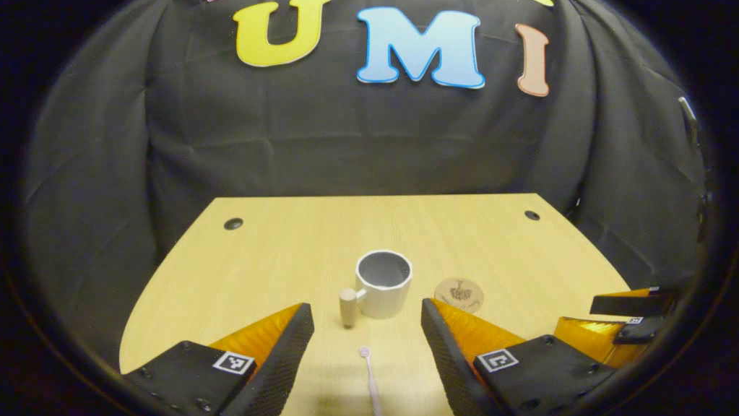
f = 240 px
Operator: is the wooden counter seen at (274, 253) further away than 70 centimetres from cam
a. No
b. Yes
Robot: a. No
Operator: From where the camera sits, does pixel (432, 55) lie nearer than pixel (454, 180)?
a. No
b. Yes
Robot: b. Yes
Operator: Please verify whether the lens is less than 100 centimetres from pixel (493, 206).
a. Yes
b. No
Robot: a. Yes
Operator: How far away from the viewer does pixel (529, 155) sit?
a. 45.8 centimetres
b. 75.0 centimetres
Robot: b. 75.0 centimetres
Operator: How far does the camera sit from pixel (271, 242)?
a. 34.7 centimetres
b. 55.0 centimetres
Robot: b. 55.0 centimetres
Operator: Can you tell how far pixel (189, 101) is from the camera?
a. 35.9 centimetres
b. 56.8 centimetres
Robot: b. 56.8 centimetres
